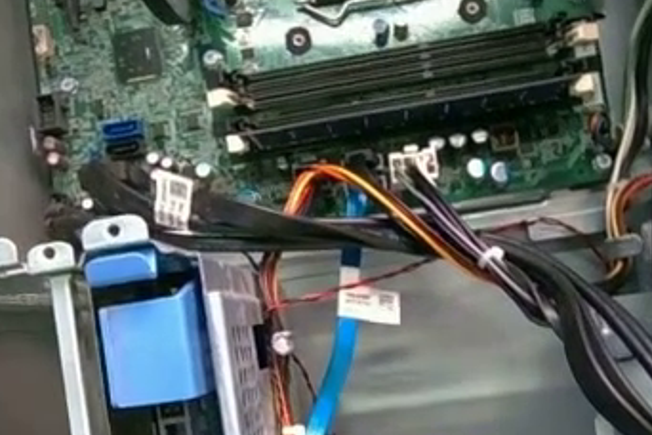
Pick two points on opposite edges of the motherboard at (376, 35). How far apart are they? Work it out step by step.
Physical size ≈ 24.0 cm
Edges: (33, 35), (597, 35)
Size in the image = 597 - 33 = 564 px
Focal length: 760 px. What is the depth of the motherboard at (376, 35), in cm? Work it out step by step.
Distance from the camera = focal length · physical size / size in the image = 760 · 24.0 / 564 = 32.3 cm
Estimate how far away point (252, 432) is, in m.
0.219
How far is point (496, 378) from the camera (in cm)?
33.8
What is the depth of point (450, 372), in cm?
34.0
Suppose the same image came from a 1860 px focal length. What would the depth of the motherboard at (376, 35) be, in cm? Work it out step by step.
Distance from the camera = focal length · physical size / size in the image = 1860 · 24.0 / 564 = 79.1 cm
